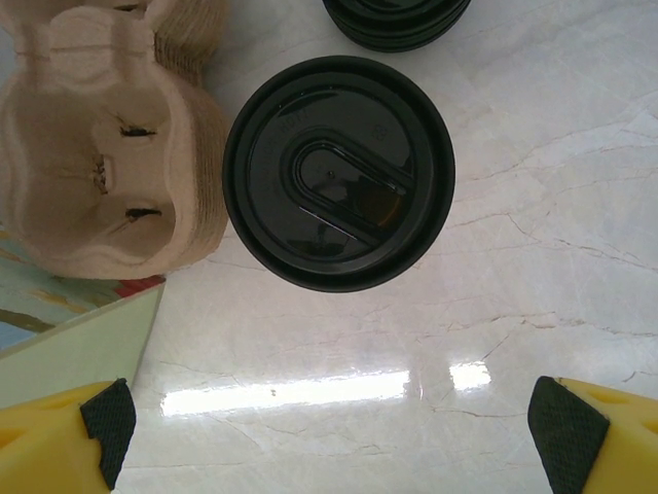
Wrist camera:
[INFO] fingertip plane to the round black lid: 0.074 metres
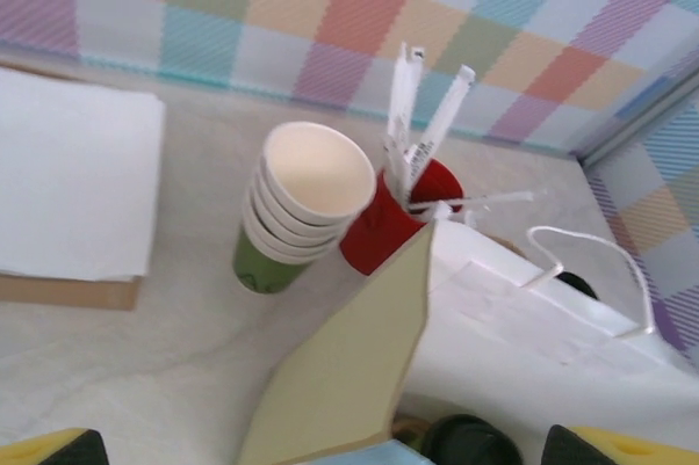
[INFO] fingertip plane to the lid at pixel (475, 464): 0.168 metres
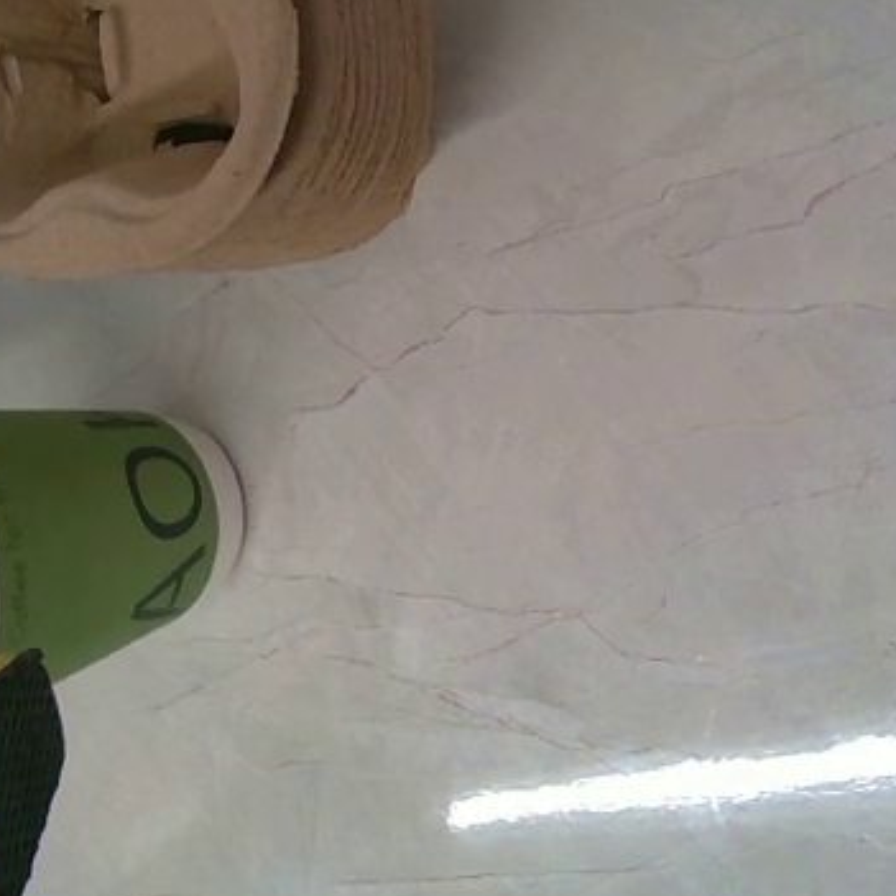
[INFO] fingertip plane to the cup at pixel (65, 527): 0.120 metres
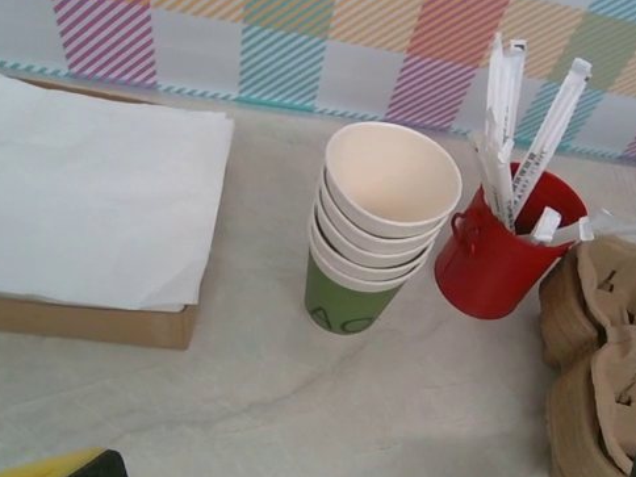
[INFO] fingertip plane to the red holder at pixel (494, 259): 0.320 metres
